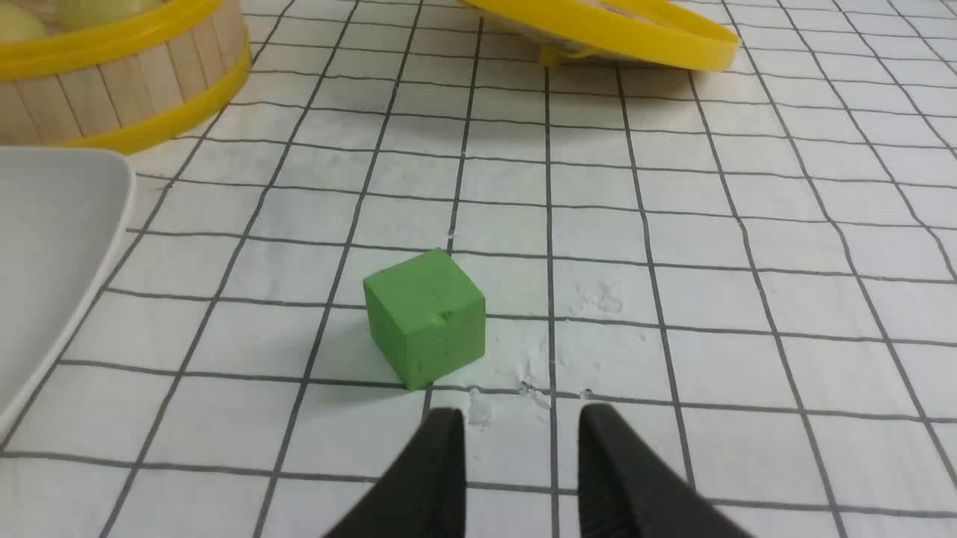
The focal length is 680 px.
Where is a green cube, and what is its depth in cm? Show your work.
Pixel: (425, 317)
Edge pixels: (401, 263), (455, 371)
Size in the image = √((455 − 401)² + (371 − 263)²) = 121 px
True size ≈ 4.7 cm
Distance from the camera = focal length × true size ÷ size in the image = 680 × 4.7 ÷ 121 = 26.4 cm
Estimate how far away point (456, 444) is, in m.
0.10
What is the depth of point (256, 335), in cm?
28.0
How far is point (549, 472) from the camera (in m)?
0.24
